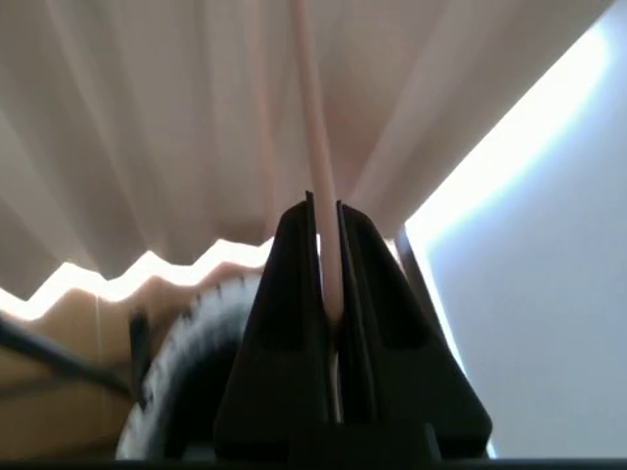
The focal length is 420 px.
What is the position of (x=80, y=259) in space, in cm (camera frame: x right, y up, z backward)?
(-50.6, -5.3, -89.6)

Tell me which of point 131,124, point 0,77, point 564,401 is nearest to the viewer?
point 0,77

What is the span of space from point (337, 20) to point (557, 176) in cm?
41.6

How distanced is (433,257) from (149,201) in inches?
25.64

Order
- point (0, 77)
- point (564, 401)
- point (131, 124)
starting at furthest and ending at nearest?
point (564, 401) → point (131, 124) → point (0, 77)

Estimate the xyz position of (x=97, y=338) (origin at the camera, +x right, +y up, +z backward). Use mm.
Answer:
(-482, -232, -920)

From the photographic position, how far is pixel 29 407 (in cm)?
84.3

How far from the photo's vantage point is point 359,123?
2.631 feet

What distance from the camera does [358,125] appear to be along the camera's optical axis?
2.662ft

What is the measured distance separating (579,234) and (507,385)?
37.5 centimetres

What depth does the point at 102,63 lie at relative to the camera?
0.484m

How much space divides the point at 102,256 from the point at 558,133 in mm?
903

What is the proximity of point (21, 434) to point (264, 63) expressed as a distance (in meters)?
0.864

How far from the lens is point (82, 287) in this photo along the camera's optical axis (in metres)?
0.952

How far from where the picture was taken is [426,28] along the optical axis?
0.635m

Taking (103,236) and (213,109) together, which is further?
(103,236)

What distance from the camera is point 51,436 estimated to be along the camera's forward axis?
2.731 feet

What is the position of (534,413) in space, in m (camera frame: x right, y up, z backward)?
(0.428, -0.345, -0.834)

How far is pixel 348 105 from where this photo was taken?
74.1 centimetres

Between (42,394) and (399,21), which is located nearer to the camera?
(399,21)

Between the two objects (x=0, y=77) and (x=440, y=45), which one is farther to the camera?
(x=440, y=45)

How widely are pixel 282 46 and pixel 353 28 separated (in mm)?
104

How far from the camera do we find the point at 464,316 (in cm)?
95.6
